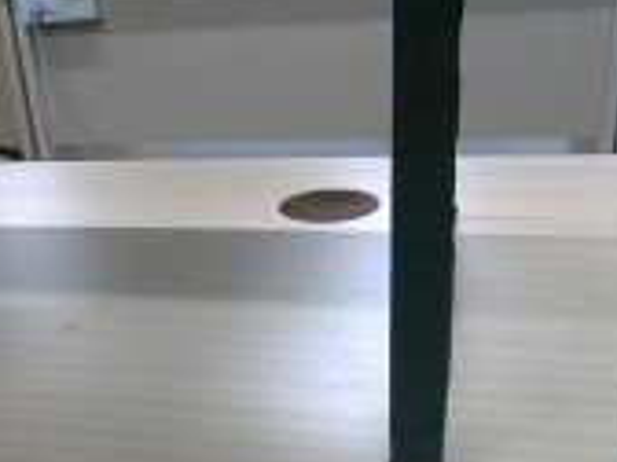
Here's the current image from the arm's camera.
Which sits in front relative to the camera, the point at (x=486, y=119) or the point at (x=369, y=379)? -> The point at (x=369, y=379)
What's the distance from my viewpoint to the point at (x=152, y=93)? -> 1.5 m
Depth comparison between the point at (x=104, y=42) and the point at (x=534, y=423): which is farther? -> The point at (x=104, y=42)
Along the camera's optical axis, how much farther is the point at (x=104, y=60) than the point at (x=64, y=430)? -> 1.3 m
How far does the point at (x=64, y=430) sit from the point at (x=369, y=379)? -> 0.1 m
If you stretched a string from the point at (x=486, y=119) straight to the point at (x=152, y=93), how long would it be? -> 0.6 m
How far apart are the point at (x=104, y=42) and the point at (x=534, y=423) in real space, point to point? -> 1.4 m
